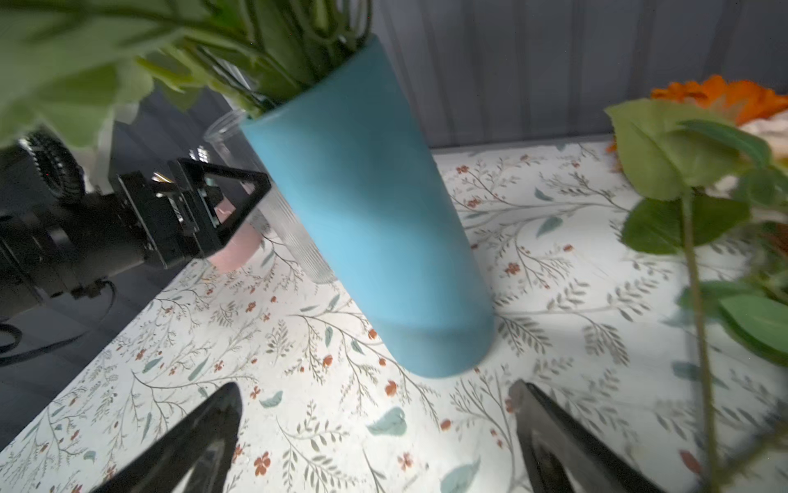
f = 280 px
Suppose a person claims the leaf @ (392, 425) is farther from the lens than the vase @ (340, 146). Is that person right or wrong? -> Right.
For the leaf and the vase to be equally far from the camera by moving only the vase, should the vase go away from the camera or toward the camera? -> Away from the camera.
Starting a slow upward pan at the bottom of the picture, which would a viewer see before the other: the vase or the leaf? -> The leaf.
